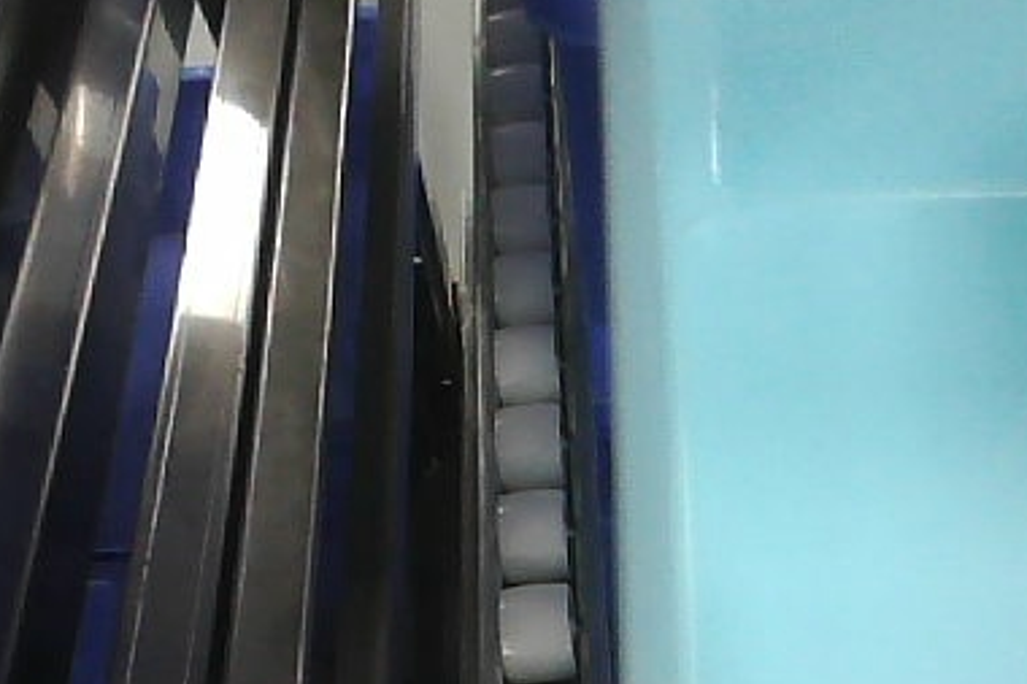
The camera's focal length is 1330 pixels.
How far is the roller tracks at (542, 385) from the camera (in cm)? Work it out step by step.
Real size ≈ 3.5 cm
Opposite edges: (484, 387), (586, 385)
Size in pixels = √((586 − 484)² + (387 − 385)²) = 102 px
Depth = focal length × real size / size in pixels = 1330 × 3.5 / 102 = 45.6 cm
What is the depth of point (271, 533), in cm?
39.0
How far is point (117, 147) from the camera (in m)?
0.457
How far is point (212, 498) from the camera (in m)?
0.394
